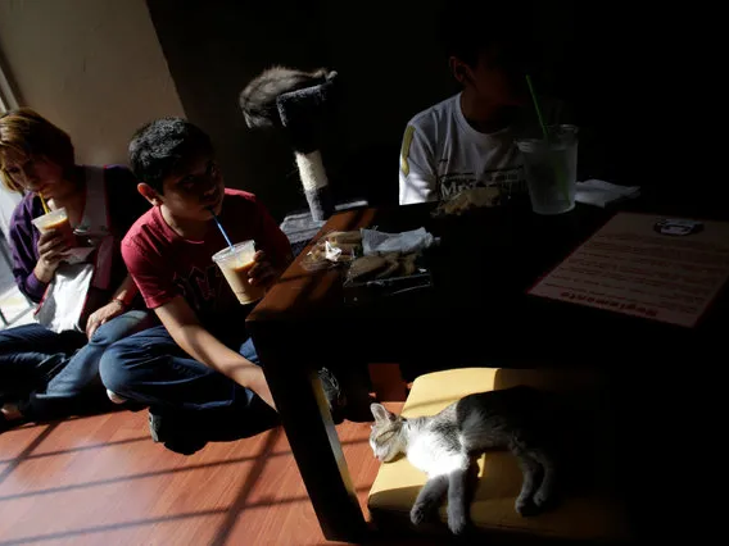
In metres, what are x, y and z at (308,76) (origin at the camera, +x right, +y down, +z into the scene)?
(-0.25, -0.88, 2.26)

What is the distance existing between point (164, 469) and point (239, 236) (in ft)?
2.68

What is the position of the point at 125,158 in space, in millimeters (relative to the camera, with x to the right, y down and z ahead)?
(-1142, -548, 2395)

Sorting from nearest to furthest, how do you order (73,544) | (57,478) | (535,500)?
(535,500), (73,544), (57,478)

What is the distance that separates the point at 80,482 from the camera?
5.58 ft

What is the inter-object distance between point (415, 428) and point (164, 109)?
182cm

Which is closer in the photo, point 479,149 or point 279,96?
point 479,149

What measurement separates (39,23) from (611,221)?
2479mm

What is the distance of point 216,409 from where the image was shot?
1756 millimetres

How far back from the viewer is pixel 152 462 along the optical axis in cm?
172

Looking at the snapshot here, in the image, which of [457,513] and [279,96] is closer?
[457,513]

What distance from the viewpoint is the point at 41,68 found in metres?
2.29

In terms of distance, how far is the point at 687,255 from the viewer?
842mm

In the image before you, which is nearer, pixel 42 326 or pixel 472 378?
pixel 472 378

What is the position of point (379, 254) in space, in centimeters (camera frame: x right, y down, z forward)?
(3, -4, 103)

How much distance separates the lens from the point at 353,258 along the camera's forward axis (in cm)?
108

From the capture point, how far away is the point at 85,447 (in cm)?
188

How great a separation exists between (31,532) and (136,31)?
1936 millimetres

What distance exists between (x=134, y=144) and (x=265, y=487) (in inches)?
43.6

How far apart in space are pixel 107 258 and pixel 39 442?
2.56 feet

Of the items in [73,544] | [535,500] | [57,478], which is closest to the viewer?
[535,500]

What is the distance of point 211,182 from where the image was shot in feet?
5.00

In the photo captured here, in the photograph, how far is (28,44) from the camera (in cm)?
225
